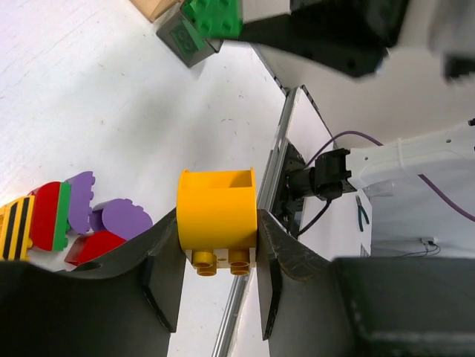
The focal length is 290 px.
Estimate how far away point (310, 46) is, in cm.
20.4
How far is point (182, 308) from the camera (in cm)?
38.8
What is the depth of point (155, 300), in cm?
8.4
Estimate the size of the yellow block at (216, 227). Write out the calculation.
Actual size ≈ 4.4 cm
Opposite edges: (215, 172), (218, 268)
Apparent size = √((218 - 215)² + (268 - 172)²) = 96 px
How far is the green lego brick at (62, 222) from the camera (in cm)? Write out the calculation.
Actual size ≈ 6.2 cm
Opposite edges: (59, 250), (67, 183)
Apparent size = √((67 - 59)² + (250 - 183)²) = 67 px
Distance = focal length · actual size / apparent size = 290 · 6.2 / 67 = 26.8 cm
